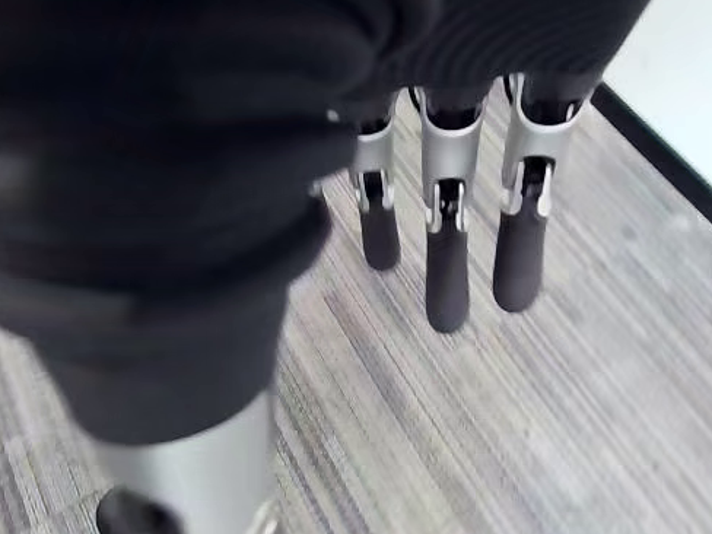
Prompt: Is pixel (178, 311) at a shallower depth than pixel (663, 102)?
Response: yep

Prompt: How far apart, point to point, are pixel (663, 102) and pixel (533, 340)?
Response: My estimate is 49.7 cm.

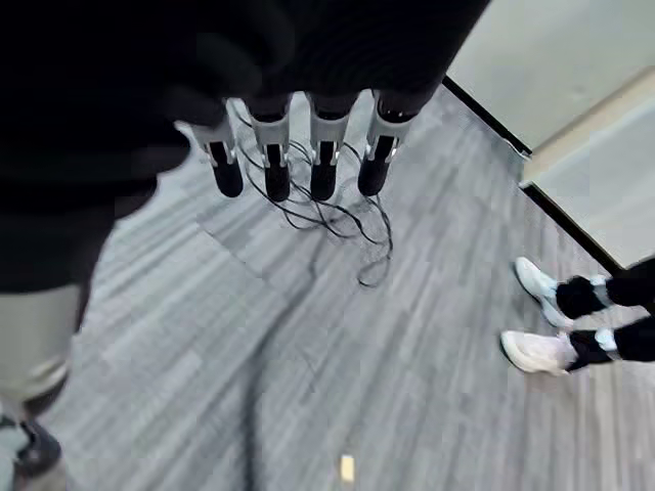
Prompt: How far apart, point to point, are pixel (52, 162) and pixel (49, 259)?
Response: My estimate is 3.3 cm.

